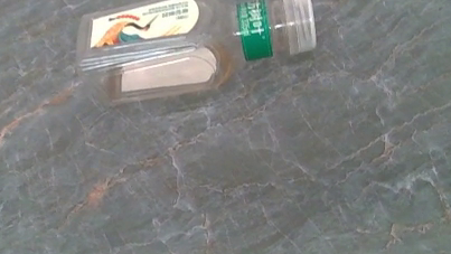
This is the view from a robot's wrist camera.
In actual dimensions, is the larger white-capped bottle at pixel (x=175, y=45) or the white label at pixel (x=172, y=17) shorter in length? The white label
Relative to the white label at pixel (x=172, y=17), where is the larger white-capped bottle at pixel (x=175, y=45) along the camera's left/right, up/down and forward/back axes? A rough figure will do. 0 cm right, 2 cm down, 1 cm back
